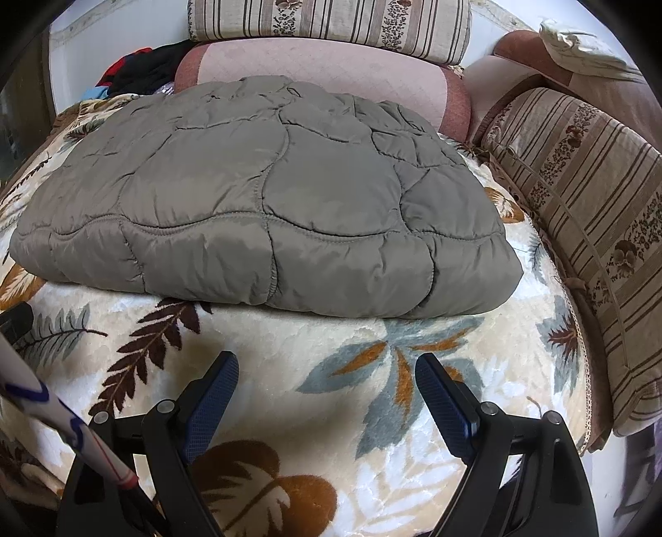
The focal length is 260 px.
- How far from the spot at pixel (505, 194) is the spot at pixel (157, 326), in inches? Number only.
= 23.9
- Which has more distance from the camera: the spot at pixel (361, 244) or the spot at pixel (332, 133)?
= spot at pixel (332, 133)
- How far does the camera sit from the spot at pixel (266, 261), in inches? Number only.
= 5.5
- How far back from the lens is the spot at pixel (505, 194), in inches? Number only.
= 16.2
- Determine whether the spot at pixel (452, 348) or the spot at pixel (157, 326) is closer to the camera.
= spot at pixel (157, 326)
